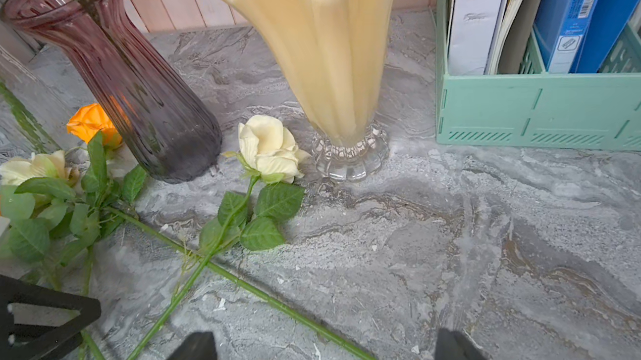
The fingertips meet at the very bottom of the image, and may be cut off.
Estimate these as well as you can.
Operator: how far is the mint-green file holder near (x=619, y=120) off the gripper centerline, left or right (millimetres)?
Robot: 264 mm right.
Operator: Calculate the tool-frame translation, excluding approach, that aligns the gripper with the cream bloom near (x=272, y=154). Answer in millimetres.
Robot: 61 mm left and 64 mm down.
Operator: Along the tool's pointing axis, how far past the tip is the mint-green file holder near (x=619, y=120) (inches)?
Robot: About 8.9 in.
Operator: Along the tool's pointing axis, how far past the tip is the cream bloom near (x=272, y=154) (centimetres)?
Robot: About 25.3 cm.
